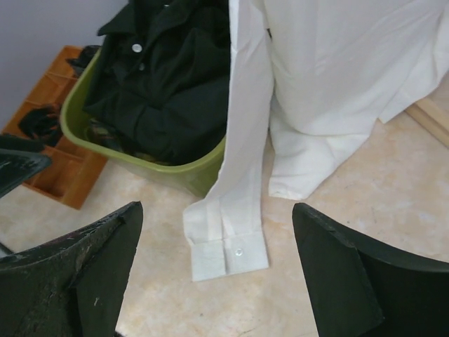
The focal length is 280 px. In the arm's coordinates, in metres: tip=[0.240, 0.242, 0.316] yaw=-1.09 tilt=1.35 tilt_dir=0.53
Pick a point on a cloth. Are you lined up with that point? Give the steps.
Cloth: pixel (348, 62)
Where the gripper would land if lowered straight down: (263, 274)
Error right in the image ≈ 0.138 m
Error up in the image ≈ 0.237 m
Image right, in the arm's axes = (cos(yaw), sin(yaw)) = (cos(-1.09), sin(-1.09)) = (0.462, -0.887)
Image up, in the arm's axes = (-sin(yaw), cos(yaw)) = (0.887, 0.462)
Move = error right × image right + error up × image up = 0.138 × (0.462, -0.887) + 0.237 × (0.887, 0.462) = (0.274, -0.013) m
Target = tip + move = (0.240, 0.242) + (0.274, -0.013) = (0.514, 0.229) m
Length of the move = √(0.274² + (-0.013)²) = 0.274 m
Lined up (within 0.02 m)? 0.274 ≥ 0.02, so no
